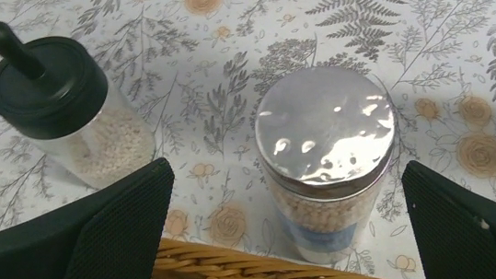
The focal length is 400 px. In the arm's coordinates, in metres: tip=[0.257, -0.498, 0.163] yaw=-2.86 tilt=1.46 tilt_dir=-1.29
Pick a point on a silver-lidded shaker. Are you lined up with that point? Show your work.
Silver-lidded shaker: pixel (326, 114)
Going straight down, the gripper lands at: (288, 169)
Gap right in the picture ≈ 0.015 m
Gap up in the picture ≈ 0.023 m
Picture right, in the arm's axes = (cos(yaw), sin(yaw)) = (cos(-2.86), sin(-2.86)) = (-0.961, -0.278)
Picture up, in the arm's axes = (-sin(yaw), cos(yaw)) = (0.278, -0.961)
Move = gap right · picture right + gap up · picture up = 0.015 · (-0.961, -0.278) + 0.023 · (0.278, -0.961) = (-0.008, -0.026) m
Goal = tip + move = (0.257, -0.498) + (-0.008, -0.026) = (0.249, -0.524) m
Distance to move = √((-0.008)² + (-0.026)²) = 0.027 m
Lined up (within 0.02 m)? 0.027 ≥ 0.02, so no
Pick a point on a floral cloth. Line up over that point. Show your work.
Floral cloth: pixel (204, 12)
Going straight down, the gripper lands at: (288, 169)
Gap right in the picture ≈ -0.096 m
Gap up in the picture ≈ 0.246 m
Picture right, in the arm's axes = (cos(yaw), sin(yaw)) = (cos(-2.86), sin(-2.86)) = (-0.961, -0.278)
Picture up, in the arm's axes = (-sin(yaw), cos(yaw)) = (0.278, -0.961)
Move = gap right · picture right + gap up · picture up = -0.096 · (-0.961, -0.278) + 0.246 · (0.278, -0.961) = (0.161, -0.210) m
Goal = tip + move = (0.257, -0.498) + (0.161, -0.210) = (0.418, -0.708) m
Distance to move = √(0.161² + (-0.210)²) = 0.265 m
Lined up to begin with (within 0.02 m)? 0.265 ≥ 0.02, so no
